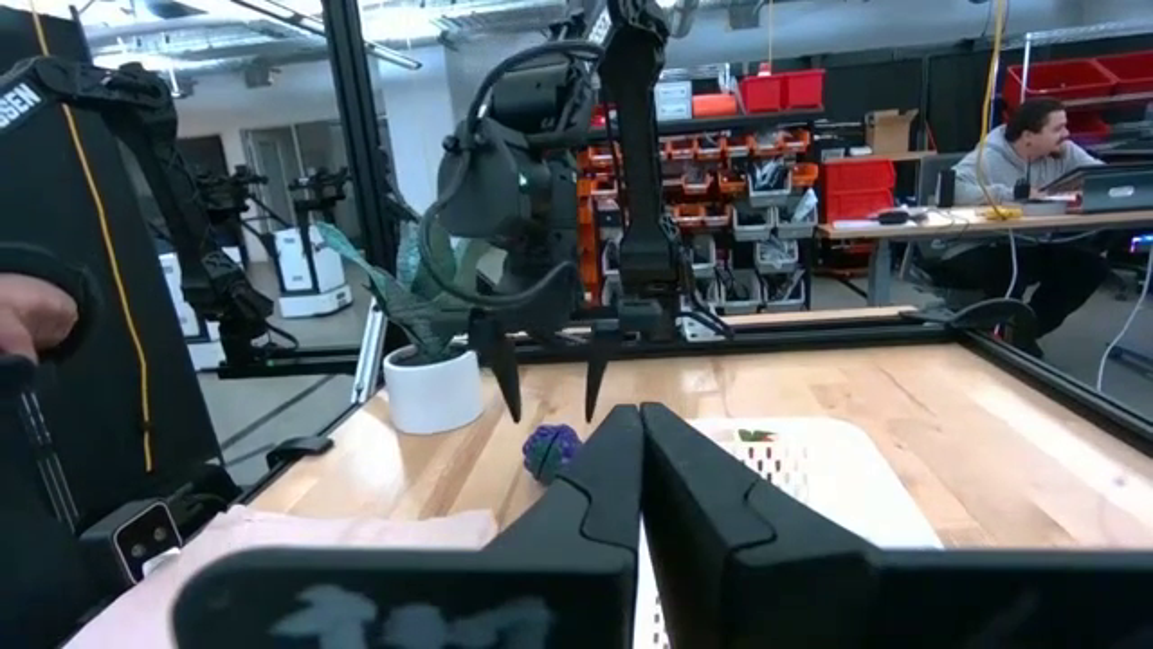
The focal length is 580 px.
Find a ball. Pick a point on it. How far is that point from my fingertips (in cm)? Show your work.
Where the fingertips would meet: at (636, 426), depth: about 10.9 cm
Ball: at (550, 447), depth: about 47.3 cm
Forward = object depth - fingertip depth = 47.3 - 10.9 = 36.4 cm
Right of the fingertips: about -3.4 cm
Down from the fingertips: about 7.9 cm
Straight-line distance = sqrt(forward^2 + right^2 + down^2) = sqrt(36.4^2 + (-3.4)^2 + 7.9^2) = 37.4 cm
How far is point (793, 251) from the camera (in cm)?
230.6
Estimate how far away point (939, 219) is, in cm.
219.0
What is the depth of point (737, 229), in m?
2.320
